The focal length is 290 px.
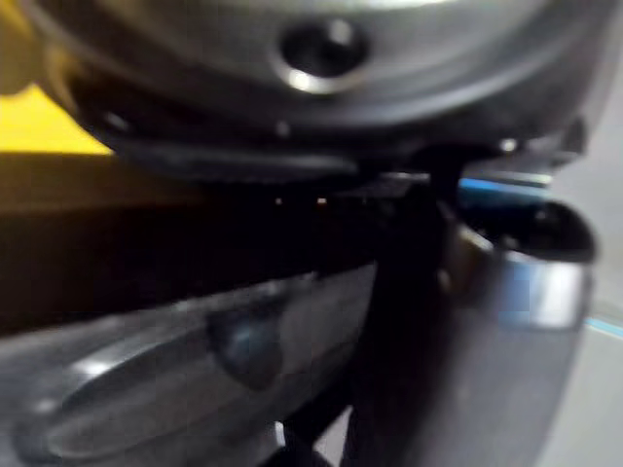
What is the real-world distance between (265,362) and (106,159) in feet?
0.212

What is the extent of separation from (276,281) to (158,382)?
0.032 m

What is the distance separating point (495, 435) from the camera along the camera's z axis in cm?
4.5

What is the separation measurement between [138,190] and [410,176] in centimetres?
6.3

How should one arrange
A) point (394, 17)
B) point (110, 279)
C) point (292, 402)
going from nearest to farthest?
point (394, 17) < point (110, 279) < point (292, 402)

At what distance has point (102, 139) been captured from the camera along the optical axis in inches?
1.90

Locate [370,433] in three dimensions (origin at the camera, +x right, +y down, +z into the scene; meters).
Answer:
(0.010, 0.039, 0.061)

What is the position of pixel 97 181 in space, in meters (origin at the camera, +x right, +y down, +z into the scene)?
(-0.054, -0.016, 0.068)

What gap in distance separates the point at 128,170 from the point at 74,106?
0.031m

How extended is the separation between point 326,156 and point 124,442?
2.59 inches

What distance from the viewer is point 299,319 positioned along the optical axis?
74 millimetres

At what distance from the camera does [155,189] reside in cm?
7.2

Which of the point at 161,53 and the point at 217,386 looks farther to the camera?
the point at 217,386

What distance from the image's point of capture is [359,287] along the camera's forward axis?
0.258 ft

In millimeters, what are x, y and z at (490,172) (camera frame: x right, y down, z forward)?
(26, -12, 45)

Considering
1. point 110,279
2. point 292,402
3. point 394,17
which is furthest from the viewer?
point 292,402

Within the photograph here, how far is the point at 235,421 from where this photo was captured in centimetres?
7.4

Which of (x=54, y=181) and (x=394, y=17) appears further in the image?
(x=54, y=181)

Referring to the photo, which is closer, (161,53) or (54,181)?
(161,53)

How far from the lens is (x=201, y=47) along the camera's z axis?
3.7 centimetres

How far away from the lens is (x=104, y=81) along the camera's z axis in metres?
0.039

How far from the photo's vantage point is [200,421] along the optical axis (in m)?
0.065

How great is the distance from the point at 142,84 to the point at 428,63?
0.125 feet
